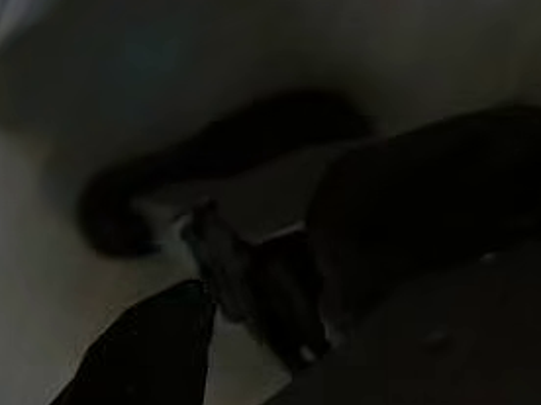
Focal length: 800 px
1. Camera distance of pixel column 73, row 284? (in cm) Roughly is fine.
56 centimetres
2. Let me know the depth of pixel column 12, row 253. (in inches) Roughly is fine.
22 inches
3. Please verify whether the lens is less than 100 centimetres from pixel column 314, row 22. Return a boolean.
True
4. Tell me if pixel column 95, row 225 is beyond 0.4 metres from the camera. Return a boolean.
True
